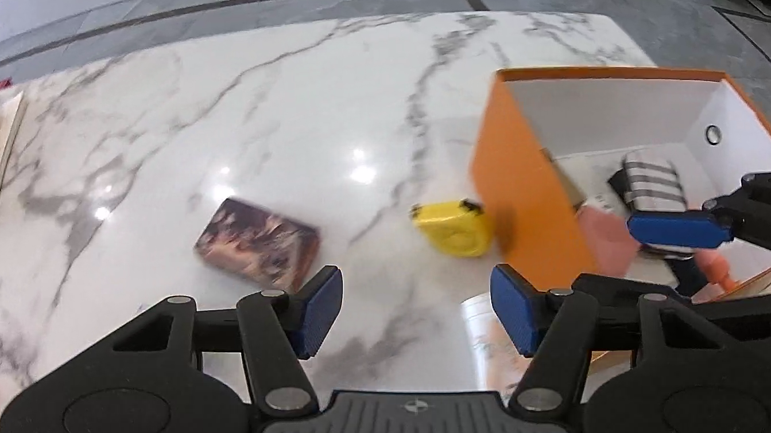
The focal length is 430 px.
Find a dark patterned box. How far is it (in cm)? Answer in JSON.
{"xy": [258, 242], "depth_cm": 30.8}
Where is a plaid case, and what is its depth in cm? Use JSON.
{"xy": [652, 180], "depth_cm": 33.1}
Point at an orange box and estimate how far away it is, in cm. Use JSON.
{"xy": [522, 185], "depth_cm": 29.2}
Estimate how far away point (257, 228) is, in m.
0.315
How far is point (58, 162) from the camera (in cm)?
35.8
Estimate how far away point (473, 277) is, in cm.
33.2
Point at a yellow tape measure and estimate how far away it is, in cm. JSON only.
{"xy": [453, 227], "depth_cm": 31.2}
